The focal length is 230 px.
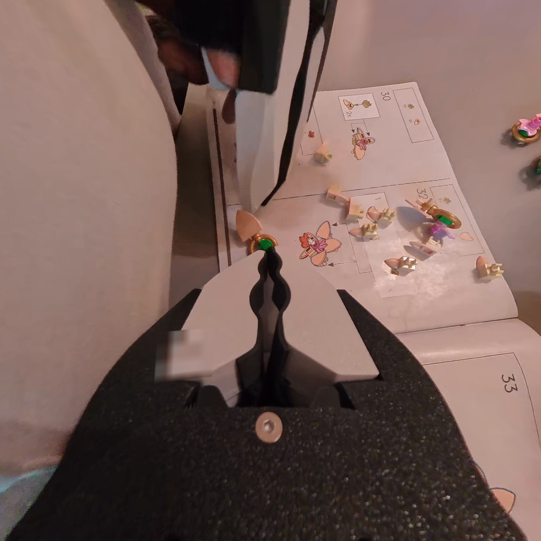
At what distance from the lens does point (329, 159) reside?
168 mm

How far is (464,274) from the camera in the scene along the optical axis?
14.6 cm

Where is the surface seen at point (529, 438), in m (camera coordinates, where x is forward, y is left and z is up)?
(0.119, -0.136, -0.088)

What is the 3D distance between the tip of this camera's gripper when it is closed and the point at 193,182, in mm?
81

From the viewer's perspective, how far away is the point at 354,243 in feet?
0.50

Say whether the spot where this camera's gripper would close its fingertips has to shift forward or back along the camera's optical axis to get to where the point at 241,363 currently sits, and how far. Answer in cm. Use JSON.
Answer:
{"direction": "back", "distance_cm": 7.6}

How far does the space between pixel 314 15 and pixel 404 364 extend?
0.15 metres

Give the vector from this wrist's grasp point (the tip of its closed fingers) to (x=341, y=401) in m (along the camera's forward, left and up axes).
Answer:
(-0.084, -0.020, -0.045)

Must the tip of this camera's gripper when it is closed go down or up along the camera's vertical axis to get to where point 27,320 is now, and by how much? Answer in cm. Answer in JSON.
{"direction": "down", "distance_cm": 2.2}

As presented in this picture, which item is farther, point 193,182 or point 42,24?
point 193,182

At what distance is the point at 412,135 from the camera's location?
178 millimetres

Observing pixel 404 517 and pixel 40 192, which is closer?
pixel 404 517

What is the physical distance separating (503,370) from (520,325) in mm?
31

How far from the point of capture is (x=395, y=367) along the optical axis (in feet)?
0.22

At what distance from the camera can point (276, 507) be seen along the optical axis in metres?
0.04

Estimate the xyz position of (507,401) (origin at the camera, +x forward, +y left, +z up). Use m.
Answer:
(0.124, -0.129, -0.071)

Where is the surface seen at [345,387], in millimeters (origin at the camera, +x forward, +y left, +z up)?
(61, -20, -31)

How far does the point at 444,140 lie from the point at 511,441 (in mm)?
200

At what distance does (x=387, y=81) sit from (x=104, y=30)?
0.21 meters

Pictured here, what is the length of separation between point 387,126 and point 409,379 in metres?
0.20

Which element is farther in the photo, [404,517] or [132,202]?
[132,202]

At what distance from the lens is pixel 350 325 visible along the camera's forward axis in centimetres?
7.9

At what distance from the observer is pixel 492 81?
0.20 meters

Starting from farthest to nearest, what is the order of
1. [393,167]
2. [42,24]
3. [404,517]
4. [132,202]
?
[393,167], [132,202], [42,24], [404,517]

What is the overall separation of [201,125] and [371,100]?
14.2cm

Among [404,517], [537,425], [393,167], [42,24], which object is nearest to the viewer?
[404,517]

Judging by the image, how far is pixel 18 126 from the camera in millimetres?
57
